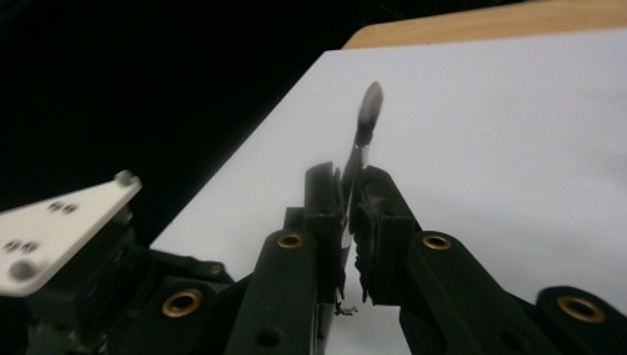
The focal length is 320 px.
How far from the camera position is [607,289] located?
17.7 cm

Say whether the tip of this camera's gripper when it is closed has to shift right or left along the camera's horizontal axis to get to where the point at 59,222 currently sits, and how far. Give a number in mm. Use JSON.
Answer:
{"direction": "left", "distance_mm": 121}

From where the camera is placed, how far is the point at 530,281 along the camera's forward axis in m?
0.197

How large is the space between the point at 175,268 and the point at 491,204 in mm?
221

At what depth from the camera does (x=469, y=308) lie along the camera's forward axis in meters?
0.051

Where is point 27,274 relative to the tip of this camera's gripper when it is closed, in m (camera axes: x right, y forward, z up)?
(-0.117, 0.009, -0.030)

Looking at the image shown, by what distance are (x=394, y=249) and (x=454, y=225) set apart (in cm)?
19.0

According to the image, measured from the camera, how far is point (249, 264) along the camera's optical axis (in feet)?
1.066

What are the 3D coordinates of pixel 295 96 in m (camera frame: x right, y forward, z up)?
(-0.028, 0.503, 0.126)

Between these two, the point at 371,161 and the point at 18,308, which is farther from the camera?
the point at 371,161

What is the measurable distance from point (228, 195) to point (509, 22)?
412mm

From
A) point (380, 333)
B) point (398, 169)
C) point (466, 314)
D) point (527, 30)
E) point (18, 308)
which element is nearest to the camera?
point (466, 314)

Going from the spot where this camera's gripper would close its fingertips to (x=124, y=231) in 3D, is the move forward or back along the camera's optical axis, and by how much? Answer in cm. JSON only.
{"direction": "forward", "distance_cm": 4.3}

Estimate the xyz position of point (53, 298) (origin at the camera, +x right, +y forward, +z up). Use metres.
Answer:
(-0.102, 0.125, -0.047)

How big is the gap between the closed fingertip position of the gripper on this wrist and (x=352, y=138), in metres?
0.264

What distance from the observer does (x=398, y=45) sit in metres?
0.483

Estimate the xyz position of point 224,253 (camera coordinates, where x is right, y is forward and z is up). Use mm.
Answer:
(-98, 355, -85)

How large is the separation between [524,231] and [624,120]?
0.367 feet

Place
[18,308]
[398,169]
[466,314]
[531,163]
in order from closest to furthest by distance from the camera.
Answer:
[466,314], [18,308], [531,163], [398,169]

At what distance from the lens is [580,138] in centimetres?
23.7

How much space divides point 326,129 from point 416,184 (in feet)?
0.517

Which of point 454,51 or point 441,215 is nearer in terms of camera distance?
point 441,215

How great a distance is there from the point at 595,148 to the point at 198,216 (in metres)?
0.411

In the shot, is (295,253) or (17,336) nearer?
(295,253)

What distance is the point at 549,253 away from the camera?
0.660 ft

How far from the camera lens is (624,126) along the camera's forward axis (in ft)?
0.743

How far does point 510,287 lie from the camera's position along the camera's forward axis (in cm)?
20.0
